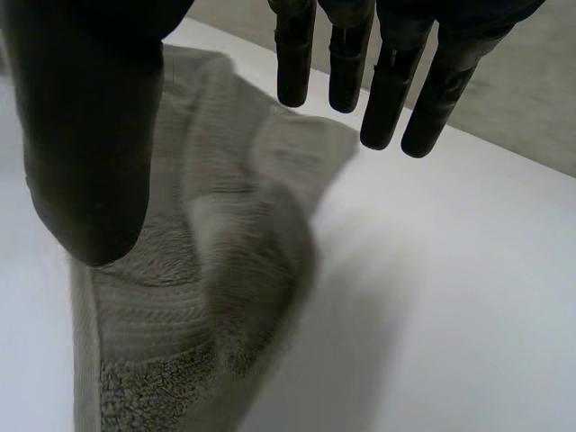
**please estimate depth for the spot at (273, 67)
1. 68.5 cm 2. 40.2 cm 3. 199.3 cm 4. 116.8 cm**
1.

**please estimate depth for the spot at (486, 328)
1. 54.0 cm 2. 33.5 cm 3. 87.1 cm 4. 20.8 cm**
2.

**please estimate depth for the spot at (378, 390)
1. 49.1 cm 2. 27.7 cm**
2.

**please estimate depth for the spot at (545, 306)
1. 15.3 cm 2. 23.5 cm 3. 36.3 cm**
3.

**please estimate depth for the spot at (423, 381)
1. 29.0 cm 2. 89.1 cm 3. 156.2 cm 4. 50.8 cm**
1.

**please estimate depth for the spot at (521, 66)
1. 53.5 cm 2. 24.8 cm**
1.

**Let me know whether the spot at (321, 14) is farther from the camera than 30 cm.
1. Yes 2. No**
1.

